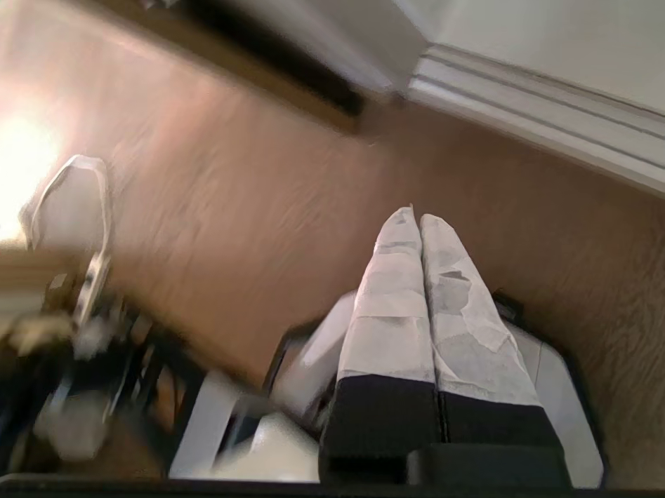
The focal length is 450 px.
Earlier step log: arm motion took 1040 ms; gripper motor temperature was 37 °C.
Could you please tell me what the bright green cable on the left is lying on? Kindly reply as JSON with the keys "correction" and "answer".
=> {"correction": "The cable on the left is white, not bright green.", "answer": "Part of it is lying on the floor."}
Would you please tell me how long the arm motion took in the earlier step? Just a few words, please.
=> 1040 ms
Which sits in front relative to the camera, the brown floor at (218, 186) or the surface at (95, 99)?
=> the brown floor at (218, 186)
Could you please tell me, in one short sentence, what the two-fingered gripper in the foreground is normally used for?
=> It is normally used for grasping and holding objects.
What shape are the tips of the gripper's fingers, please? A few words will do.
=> Tapered, narrowing towards the ends.
